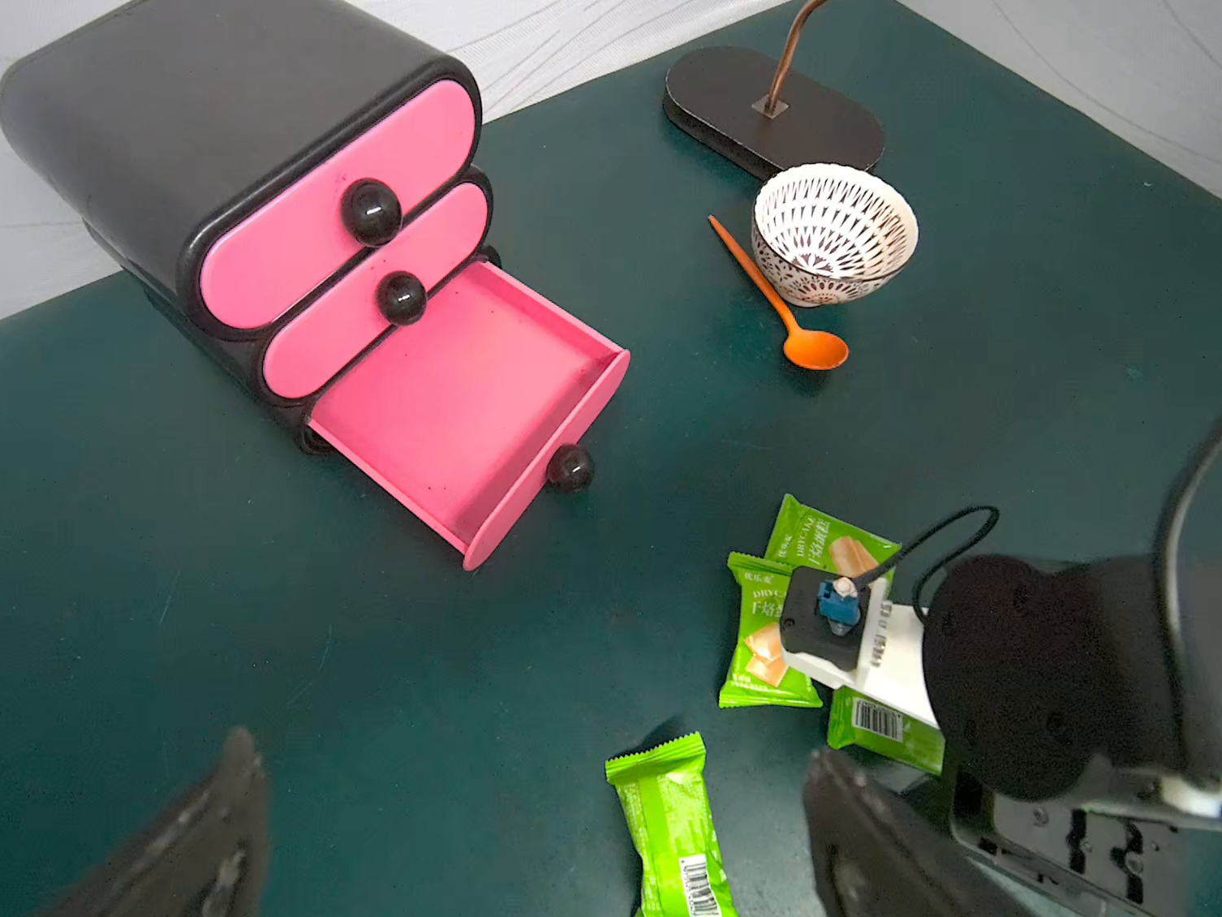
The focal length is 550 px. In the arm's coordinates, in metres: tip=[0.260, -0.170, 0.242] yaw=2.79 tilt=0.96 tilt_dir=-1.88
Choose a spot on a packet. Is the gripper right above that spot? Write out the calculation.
Packet: at (656, 779)
Going straight down, the gripper lands at: (561, 783)
Error right in the picture ≈ 0.049 m
Error up in the picture ≈ 0.002 m
Picture right, in the arm's axes = (cos(yaw), sin(yaw)) = (cos(2.79), sin(2.79)) = (-0.939, 0.344)
Picture up, in the arm's axes = (-sin(yaw), cos(yaw)) = (-0.344, -0.939)
Move = error right · picture right + error up · picture up = 0.049 · (-0.939, 0.344) + 0.002 · (-0.344, -0.939) = (-0.047, 0.015) m
Target = tip + move = (0.260, -0.170) + (-0.047, 0.015) = (0.213, -0.155) m
Distance to move = √((-0.047)² + 0.015²) = 0.049 m
Lined up (within 0.02 m)? 0.049 ≥ 0.02, so no
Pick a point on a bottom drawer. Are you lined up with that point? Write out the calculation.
Bottom drawer: at (489, 383)
Going straight down, the gripper lands at: (561, 783)
Error right in the picture ≈ -0.047 m
Error up in the picture ≈ 0.234 m
Picture right, in the arm's axes = (cos(yaw), sin(yaw)) = (cos(2.79), sin(2.79)) = (-0.939, 0.344)
Picture up, in the arm's axes = (-sin(yaw), cos(yaw)) = (-0.344, -0.939)
Move = error right · picture right + error up · picture up = -0.047 · (-0.939, 0.344) + 0.234 · (-0.344, -0.939) = (-0.036, -0.236) m
Target = tip + move = (0.260, -0.170) + (-0.036, -0.236) = (0.224, -0.406) m
Distance to move = √((-0.036)² + (-0.236)²) = 0.239 m
Lined up (within 0.02 m)? 0.239 ≥ 0.02, so no
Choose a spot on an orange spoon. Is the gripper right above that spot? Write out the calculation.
Orange spoon: at (814, 350)
Going straight down, the gripper lands at: (561, 783)
Error right in the picture ≈ 0.192 m
Error up in the picture ≈ 0.265 m
Picture right, in the arm's axes = (cos(yaw), sin(yaw)) = (cos(2.79), sin(2.79)) = (-0.939, 0.344)
Picture up, in the arm's axes = (-sin(yaw), cos(yaw)) = (-0.344, -0.939)
Move = error right · picture right + error up · picture up = 0.192 · (-0.939, 0.344) + 0.265 · (-0.344, -0.939) = (-0.271, -0.183) m
Target = tip + move = (0.260, -0.170) + (-0.271, -0.183) = (-0.011, -0.353) m
Distance to move = √((-0.271)² + (-0.183)²) = 0.327 m
Lined up (within 0.02 m)? 0.327 ≥ 0.02, so no
